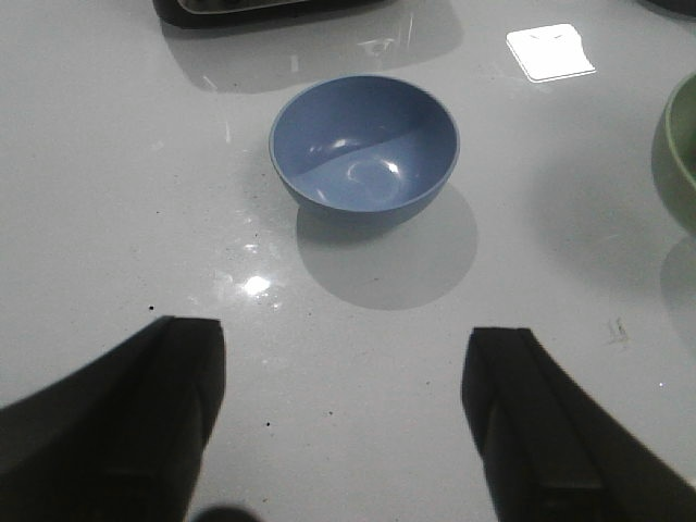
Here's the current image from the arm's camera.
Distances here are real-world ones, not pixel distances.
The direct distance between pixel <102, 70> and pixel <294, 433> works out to 394 millimeters.
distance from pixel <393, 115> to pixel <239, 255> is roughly 163 millimeters
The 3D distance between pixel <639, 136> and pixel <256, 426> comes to 378 millimeters.
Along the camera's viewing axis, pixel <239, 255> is 389 millimeters out.
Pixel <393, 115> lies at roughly 426 millimeters from the camera.
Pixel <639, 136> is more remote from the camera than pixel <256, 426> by 128 millimeters.
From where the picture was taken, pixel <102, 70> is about 513 millimeters away.
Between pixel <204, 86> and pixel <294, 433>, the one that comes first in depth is pixel <294, 433>.
